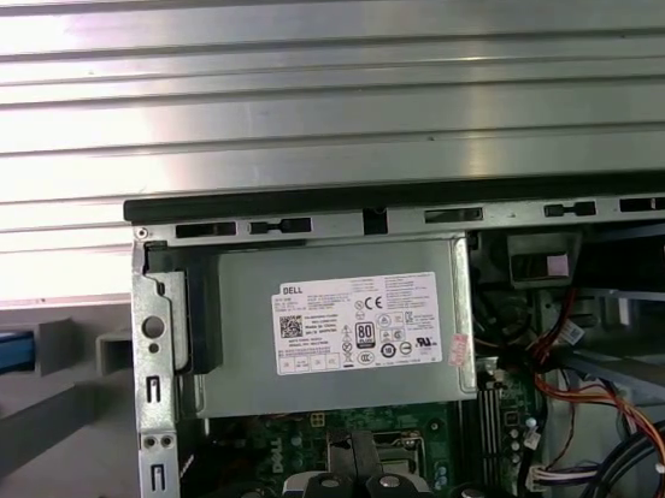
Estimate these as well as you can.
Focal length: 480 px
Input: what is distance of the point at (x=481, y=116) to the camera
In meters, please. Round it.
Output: 0.39 meters
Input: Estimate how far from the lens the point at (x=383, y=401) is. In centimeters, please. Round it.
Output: 22 centimeters
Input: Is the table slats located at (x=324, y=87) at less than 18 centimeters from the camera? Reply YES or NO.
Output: NO
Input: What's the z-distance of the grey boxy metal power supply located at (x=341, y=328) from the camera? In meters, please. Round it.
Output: 0.22 meters
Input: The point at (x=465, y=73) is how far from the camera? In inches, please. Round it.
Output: 16 inches
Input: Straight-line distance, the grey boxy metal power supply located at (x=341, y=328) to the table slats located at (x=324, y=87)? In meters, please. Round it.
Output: 0.24 meters
